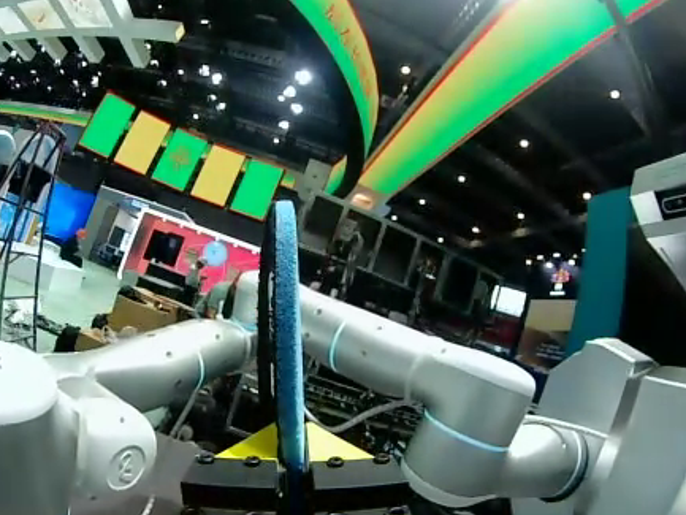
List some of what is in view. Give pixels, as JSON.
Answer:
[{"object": "insole", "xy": [285, 400]}]

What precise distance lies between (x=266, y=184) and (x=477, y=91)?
438.2 centimetres

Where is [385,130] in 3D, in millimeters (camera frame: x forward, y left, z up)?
(5794, -804, 2319)

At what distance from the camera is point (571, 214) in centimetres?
585.7

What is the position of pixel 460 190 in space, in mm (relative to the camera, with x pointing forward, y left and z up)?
(6747, -2486, 1453)

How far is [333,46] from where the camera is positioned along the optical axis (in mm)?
3673

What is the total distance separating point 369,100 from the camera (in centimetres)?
479.5

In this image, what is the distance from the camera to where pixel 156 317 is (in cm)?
274.0

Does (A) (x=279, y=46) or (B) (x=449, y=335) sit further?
(A) (x=279, y=46)

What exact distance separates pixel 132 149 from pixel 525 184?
7889mm

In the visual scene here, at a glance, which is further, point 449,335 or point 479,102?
point 479,102

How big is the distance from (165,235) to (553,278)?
8.085 metres

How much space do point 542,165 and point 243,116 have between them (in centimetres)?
590.2

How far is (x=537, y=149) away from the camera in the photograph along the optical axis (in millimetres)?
4931

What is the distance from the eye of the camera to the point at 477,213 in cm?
717.5

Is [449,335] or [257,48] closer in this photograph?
[449,335]

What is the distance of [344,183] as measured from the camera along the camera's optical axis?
6415 mm

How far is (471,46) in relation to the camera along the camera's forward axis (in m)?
3.115
